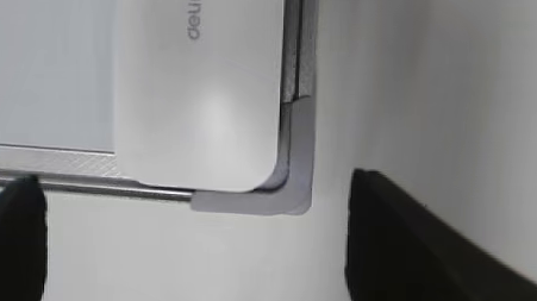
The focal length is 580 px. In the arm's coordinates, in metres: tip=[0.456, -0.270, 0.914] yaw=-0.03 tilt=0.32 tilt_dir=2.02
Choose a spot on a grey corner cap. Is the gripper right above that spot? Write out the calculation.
Grey corner cap: pixel (292, 171)
Going straight down, the gripper lands at: (226, 125)
Gap right in the picture ≈ 0.025 m
Gap up in the picture ≈ -0.021 m
Picture right, in the arm's axes = (cos(yaw), sin(yaw)) = (cos(-0.03), sin(-0.03)) = (1.000, -0.030)
Picture up, in the arm's axes = (-sin(yaw), cos(yaw)) = (0.030, 1.000)
Move = gap right · picture right + gap up · picture up = 0.025 · (1.000, -0.030) + (-0.021) · (0.030, 1.000) = (0.024, -0.022) m
New position = tip + move = (0.456, -0.270) + (0.024, -0.022) = (0.480, -0.292) m
Distance to move = √(0.024² + (-0.022)²) = 0.033 m
Lined up (within 0.02 m)? 0.033 ≥ 0.02, so no
